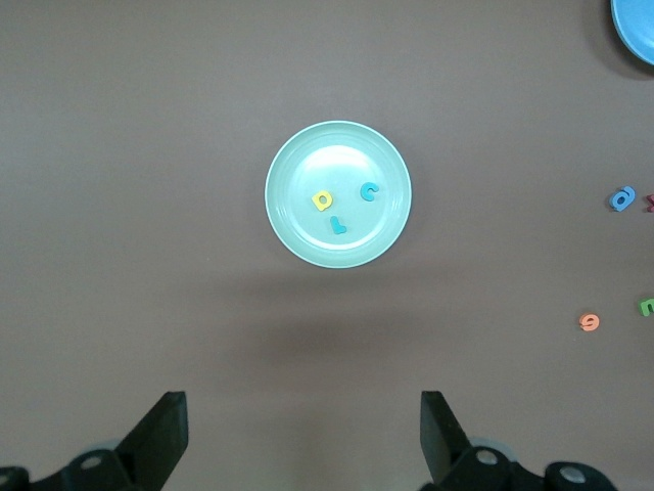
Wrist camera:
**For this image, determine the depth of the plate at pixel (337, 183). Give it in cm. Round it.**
Around 55 centimeters.

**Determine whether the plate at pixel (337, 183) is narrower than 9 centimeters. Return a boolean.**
False

